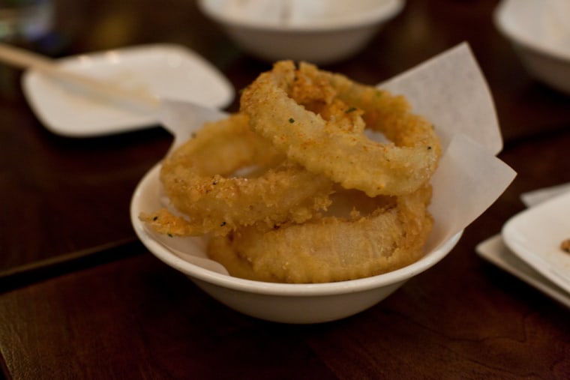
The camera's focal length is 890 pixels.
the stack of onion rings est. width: 12.2 centimeters.
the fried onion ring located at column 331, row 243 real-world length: 9.0 centimeters.
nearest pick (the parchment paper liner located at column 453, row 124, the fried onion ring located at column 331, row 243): The fried onion ring.
